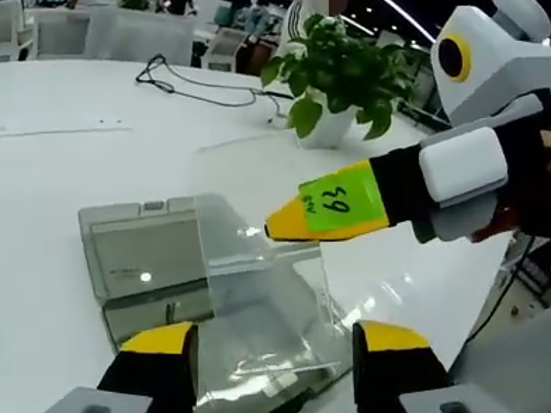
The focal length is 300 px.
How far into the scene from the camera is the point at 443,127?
5.947ft

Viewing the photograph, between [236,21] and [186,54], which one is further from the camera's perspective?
[236,21]

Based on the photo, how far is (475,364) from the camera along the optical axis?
0.243m

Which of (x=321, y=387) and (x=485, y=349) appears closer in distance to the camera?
(x=321, y=387)

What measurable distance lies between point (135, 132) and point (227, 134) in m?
0.187

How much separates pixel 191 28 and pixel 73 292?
1.179 m

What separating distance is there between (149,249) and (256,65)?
3976 mm

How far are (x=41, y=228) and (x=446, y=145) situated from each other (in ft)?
1.098

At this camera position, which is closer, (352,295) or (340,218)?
(340,218)

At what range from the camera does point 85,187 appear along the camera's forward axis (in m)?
0.308

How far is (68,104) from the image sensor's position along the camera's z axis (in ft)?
1.539

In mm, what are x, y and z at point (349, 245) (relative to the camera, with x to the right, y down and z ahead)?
(101, 53, 395)

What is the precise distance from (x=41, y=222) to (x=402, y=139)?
1271 mm

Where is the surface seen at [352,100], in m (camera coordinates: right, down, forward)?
(0.168, -0.230, 0.603)

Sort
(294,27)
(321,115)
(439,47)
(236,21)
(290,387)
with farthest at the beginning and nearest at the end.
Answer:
(236,21), (294,27), (321,115), (290,387), (439,47)

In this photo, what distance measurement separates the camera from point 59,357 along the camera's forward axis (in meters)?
0.152

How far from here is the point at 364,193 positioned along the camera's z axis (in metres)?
0.104

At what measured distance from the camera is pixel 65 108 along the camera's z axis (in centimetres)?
45.2

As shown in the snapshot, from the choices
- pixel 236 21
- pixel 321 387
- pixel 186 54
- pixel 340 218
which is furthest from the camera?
pixel 236 21

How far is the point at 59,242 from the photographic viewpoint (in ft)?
0.765

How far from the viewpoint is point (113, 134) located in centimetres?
43.4

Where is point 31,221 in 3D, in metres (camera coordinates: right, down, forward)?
(-0.256, 0.019, 0.234)

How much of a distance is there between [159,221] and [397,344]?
24.8 centimetres
